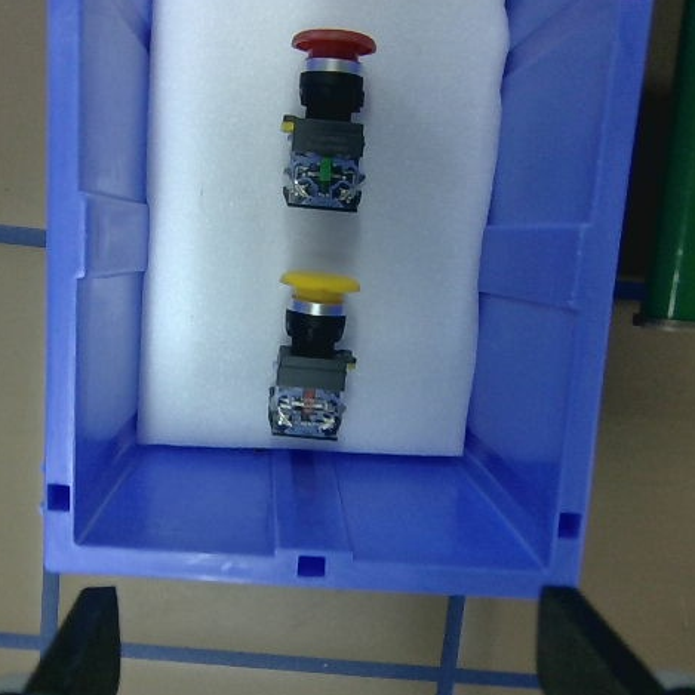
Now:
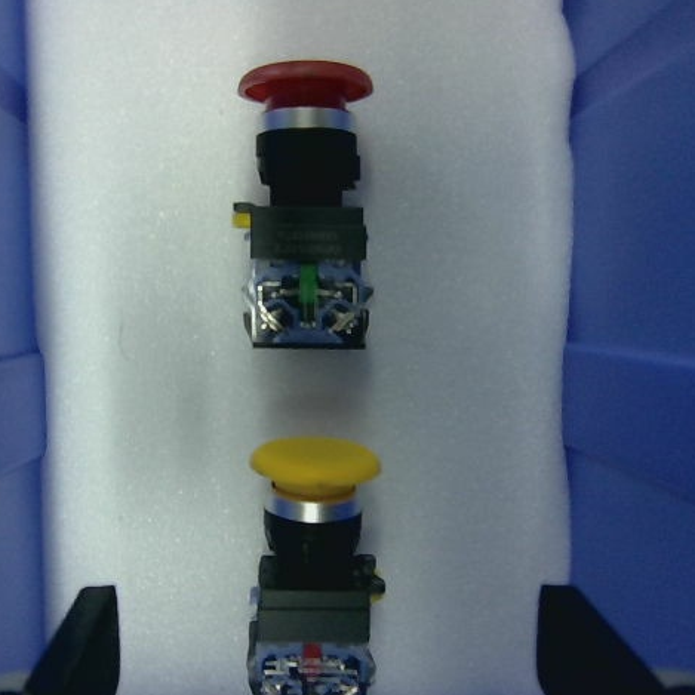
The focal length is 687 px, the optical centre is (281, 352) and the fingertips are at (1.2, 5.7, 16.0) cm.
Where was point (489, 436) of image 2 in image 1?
[431, 282]
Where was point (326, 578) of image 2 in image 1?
[321, 352]
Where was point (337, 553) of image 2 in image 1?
[328, 338]
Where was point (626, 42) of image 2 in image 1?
[540, 28]
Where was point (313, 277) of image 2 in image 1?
[329, 165]
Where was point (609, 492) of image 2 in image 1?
[500, 316]
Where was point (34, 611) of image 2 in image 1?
[133, 370]
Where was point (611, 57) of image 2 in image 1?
[530, 38]
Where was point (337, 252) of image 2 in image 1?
[345, 150]
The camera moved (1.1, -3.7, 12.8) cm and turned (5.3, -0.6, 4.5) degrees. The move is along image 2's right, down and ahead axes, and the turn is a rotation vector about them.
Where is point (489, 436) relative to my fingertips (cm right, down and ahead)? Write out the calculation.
Match in image 1: (431, 282)
Lens distortion: small
With the camera's turn undone = (431, 282) rotated by (-5.3, 0.6, -4.5) degrees = (434, 334)
Disparity in y = 334 − 436 = -102 px
Pixels from centre = 334 − 352 = -18 px
Depth = (focal length × move down − pixels from centre × move ahead) / disparity = (687 × (-3.7) − (-18) × 12.8) / (-102) = (-2541.9 − (-230.4)) / (-102) = -2311.5 / (-102) = 22.7 cm
Right of the camera = (x − centre x) × depth / focal length = (489 − 281) × 22.7 / 687 = 6.9 cm
Down from the camera = (y − centre y) × depth / focal length = (436 − 352) × 22.7 / 687 = 2.8 cm
Offset = (right, down, depth) − fingertips = (6.9, 2.8, 22.7) − (1.2, 5.7, 16.0) = (5.7, -2.9, 6.7) cm
Would the fingertips close on that exact spot? no
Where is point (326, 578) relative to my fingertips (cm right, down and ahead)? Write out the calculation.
Match in image 1: (321, 352)
Lens distortion: small
With the camera's turn undone = (321, 352) rotated by (-5.3, 0.6, -4.5) degrees = (331, 412)
Disparity in y = 412 − 578 = -166 px
Pixels from centre = 412 − 352 = 60 px
Depth = (focal length × move down − pixels from centre × move ahead) / disparity = (687 × (-3.7) − 60 × 12.8) / (-166) = (-2541.9 − 768) / (-166) = -3309.9 / (-166) = 19.9 cm
Right of the camera = (x − centre x) × depth / focal length = (326 − 281) × 19.9 / 687 = 1.3 cm
Down from the camera = (y − centre y) × depth / focal length = (578 − 352) × 19.9 / 687 = 6.5 cm
Offset = (right, down, depth) − fingertips = (1.3, 6.5, 19.9) − (1.2, 5.7, 16.0) = (0.1, 0.8, 3.9) cm
Would the fingertips close on that exact spot? no
